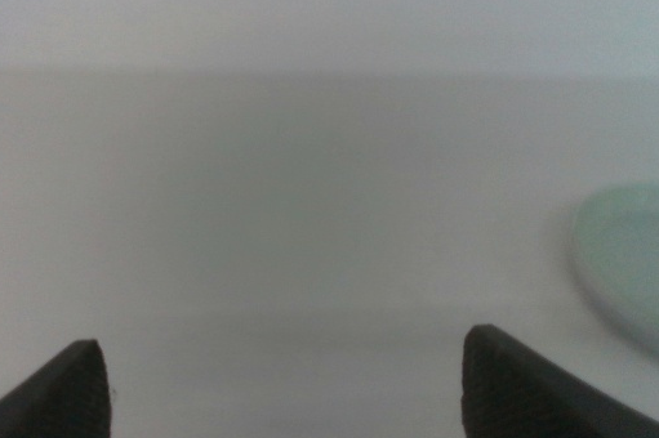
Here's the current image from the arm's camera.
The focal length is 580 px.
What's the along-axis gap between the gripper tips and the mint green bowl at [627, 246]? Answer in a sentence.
The gripper's remaining advance to be level with the mint green bowl at [627, 246] is 26.3 centimetres.
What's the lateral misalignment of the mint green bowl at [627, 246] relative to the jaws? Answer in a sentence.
Compared with the fingertips, the mint green bowl at [627, 246] sits off to the side by 23.9 centimetres right.
